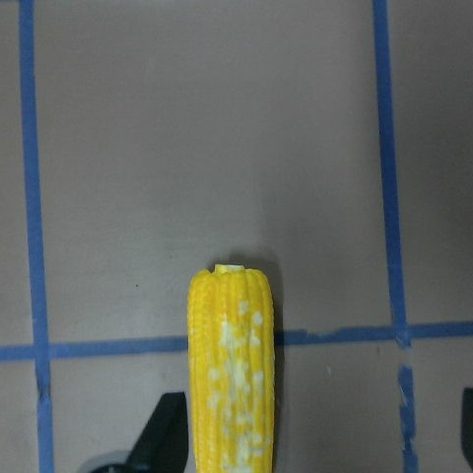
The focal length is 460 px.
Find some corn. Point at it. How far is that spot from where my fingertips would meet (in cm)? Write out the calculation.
Where the fingertips would meet: at (320, 402), depth ≈ 16.0 cm
Corn: at (231, 329), depth ≈ 25.4 cm
Forward = object depth - fingertip depth = 25.4 - 16.0 = 9.4 cm
Right of the fingertips ≈ -4.3 cm
Down from the fingertips ≈ -0.7 cm
Distance = √(forward² + right² + down²) = √(9.4² + (-4.3)² + (-0.7)²) = 10.4 cm
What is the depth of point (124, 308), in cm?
30.3
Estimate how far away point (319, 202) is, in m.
0.305
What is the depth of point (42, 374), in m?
0.302
